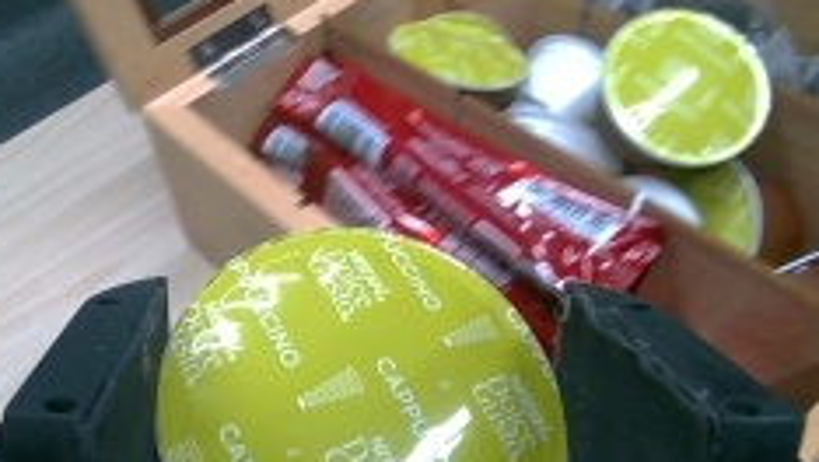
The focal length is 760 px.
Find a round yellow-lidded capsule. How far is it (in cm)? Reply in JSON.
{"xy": [358, 411], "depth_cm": 8.2}
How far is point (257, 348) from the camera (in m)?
0.085
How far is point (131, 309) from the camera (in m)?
0.088
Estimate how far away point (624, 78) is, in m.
0.237
